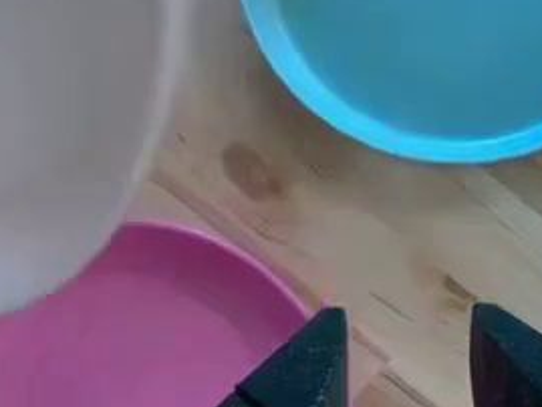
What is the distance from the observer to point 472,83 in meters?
0.269

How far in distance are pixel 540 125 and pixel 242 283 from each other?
14.1 cm

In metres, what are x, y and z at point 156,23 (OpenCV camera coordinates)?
(-0.026, -0.041, 0.156)

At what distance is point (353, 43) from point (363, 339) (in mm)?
129

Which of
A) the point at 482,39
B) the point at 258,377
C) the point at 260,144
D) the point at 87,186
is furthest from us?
the point at 260,144

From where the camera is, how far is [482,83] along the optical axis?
268mm

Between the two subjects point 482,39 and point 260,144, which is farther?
point 260,144

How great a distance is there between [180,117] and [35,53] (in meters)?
0.116

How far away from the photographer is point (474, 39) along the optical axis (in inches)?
10.60

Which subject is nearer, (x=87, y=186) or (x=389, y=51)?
(x=87, y=186)

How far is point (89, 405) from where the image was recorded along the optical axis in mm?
317

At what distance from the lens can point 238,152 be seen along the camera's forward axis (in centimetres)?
30.1

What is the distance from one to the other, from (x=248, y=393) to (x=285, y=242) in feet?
0.728

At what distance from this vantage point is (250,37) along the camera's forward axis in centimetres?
29.9

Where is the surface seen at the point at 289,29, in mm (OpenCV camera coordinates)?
(9, -76, 290)

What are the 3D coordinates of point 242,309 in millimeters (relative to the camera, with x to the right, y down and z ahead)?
(-12, 47, 293)

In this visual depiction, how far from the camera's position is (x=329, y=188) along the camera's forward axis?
0.949ft

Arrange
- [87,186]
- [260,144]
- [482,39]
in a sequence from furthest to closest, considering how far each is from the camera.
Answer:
[260,144]
[482,39]
[87,186]

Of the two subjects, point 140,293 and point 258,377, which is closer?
point 258,377

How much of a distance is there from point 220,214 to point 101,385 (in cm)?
9.9

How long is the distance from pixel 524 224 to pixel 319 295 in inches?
3.71

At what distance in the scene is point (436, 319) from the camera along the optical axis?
10.88 inches

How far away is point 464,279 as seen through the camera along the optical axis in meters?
0.273
